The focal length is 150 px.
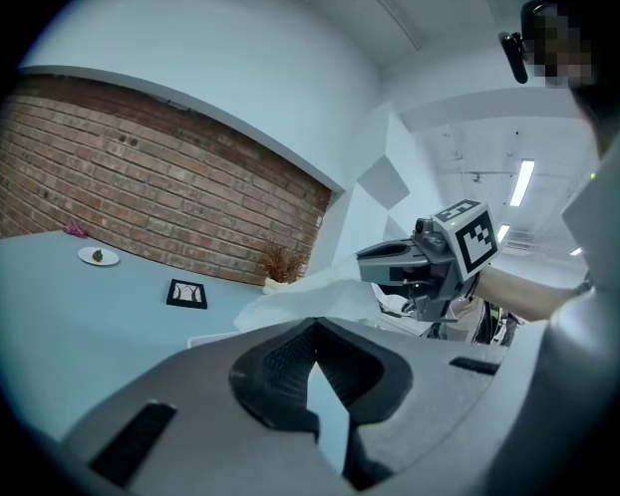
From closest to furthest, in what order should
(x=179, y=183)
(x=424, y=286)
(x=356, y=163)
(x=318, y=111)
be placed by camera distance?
(x=424, y=286) → (x=179, y=183) → (x=318, y=111) → (x=356, y=163)

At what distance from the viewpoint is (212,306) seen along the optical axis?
39.9 cm

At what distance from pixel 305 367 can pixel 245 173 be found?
77.1 cm

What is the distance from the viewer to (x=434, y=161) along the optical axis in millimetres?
1835

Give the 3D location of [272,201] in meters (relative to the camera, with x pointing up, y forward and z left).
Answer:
(0.240, 0.747, 0.194)

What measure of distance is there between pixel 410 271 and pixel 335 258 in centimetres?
62.5

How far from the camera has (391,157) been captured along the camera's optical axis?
0.711 meters

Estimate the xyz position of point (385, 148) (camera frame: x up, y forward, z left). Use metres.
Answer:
(0.538, 0.675, -0.407)

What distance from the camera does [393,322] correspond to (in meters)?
0.820

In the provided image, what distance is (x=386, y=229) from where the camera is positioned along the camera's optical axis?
54.25 inches

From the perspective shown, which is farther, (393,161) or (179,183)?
(393,161)

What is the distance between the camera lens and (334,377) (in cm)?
8.6

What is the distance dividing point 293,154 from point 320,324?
2.443 ft

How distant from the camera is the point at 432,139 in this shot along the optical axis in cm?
150.7

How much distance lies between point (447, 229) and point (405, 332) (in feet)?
2.982

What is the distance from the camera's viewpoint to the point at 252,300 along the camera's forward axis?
56.2cm

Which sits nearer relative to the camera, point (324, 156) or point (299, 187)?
point (324, 156)

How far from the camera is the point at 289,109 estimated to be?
0.565 meters

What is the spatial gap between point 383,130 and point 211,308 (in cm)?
119.0

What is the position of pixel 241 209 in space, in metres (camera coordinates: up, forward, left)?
(0.181, 0.666, 0.323)

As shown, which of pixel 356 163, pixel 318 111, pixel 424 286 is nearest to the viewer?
pixel 424 286

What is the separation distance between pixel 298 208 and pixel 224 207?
39.1cm

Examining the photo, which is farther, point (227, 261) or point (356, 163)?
point (356, 163)
